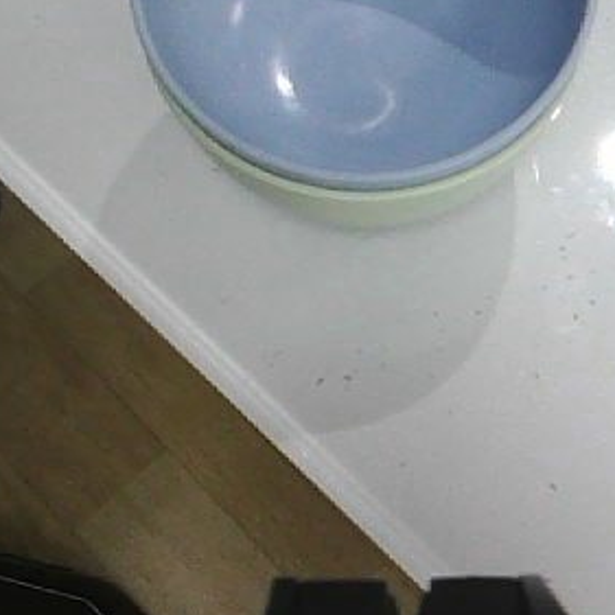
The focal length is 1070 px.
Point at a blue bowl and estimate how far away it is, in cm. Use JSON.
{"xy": [360, 29], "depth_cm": 36.8}
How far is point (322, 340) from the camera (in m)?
0.349
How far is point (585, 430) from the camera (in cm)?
34.0
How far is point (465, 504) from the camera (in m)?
0.332
